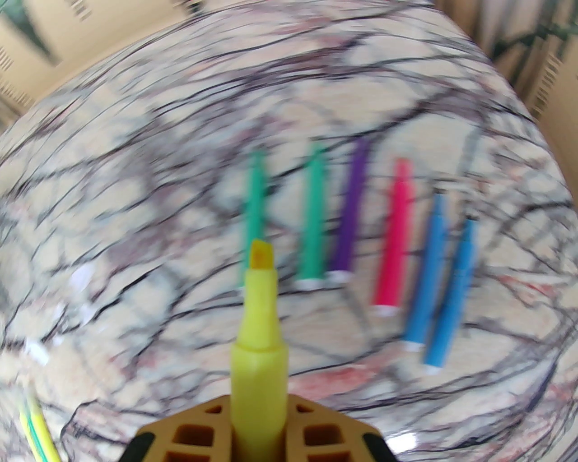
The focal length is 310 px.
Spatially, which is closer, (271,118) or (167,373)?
(167,373)

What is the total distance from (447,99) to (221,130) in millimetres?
230

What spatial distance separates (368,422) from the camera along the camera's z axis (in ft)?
0.555

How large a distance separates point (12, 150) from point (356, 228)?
1.847ft

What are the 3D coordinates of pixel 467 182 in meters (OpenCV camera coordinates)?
(0.173, -0.043, 0.206)

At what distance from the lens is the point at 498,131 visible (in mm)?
211

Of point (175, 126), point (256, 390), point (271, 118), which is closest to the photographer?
point (256, 390)

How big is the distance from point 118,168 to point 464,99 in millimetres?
366

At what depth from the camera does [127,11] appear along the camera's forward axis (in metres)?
0.344

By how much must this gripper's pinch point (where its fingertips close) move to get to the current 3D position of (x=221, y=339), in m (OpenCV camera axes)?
(-0.030, 0.028, 0.121)

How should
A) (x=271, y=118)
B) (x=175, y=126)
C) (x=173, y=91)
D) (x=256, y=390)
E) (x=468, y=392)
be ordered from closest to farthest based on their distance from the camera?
(x=256, y=390) → (x=468, y=392) → (x=271, y=118) → (x=175, y=126) → (x=173, y=91)

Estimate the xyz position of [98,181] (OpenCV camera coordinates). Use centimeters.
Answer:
(-17.4, -5.6, 28.9)

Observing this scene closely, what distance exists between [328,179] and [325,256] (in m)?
0.064

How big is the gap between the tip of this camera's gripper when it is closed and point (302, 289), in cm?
12.4

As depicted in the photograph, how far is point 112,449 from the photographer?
0.640 feet

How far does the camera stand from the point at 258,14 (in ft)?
1.095

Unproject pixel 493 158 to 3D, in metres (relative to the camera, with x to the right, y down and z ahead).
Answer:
(0.214, -0.069, 0.205)

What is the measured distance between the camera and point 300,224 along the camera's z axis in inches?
8.89

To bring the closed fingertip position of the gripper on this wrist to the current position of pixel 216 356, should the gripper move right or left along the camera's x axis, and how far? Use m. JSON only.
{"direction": "left", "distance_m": 0.034}

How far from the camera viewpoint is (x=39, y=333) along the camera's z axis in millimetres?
249

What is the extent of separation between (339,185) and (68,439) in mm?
364

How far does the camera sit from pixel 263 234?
0.738 feet

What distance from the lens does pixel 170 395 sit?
8.03 inches

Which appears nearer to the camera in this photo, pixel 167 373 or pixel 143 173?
pixel 167 373

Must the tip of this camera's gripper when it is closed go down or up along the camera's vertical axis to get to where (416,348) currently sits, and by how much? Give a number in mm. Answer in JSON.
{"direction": "down", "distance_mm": 27}

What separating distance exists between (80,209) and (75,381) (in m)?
0.181

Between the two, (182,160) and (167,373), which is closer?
(167,373)
